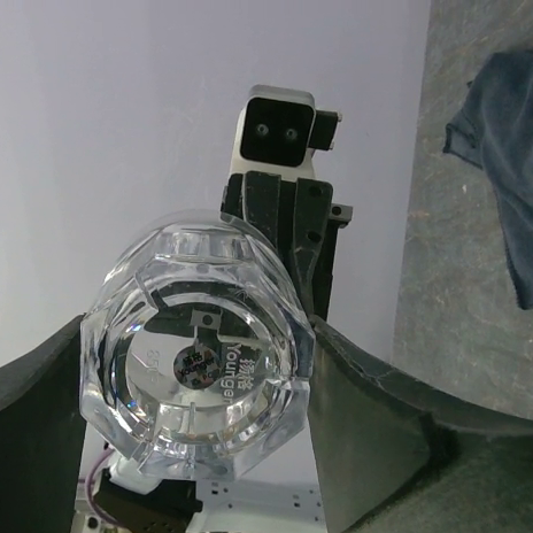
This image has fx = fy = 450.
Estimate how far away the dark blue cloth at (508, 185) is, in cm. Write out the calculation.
True size ≈ 21.7 cm
Edge pixels: (500, 53), (516, 291)
Apparent size = sqrt((516 - 500)^2 + (291 - 53)^2) = 239 px
Depth = focal length * true size / apparent size = 450 * 21.7 / 239 = 40.9 cm
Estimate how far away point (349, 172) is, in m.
0.732
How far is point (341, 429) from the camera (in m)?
0.100
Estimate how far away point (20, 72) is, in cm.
68.3
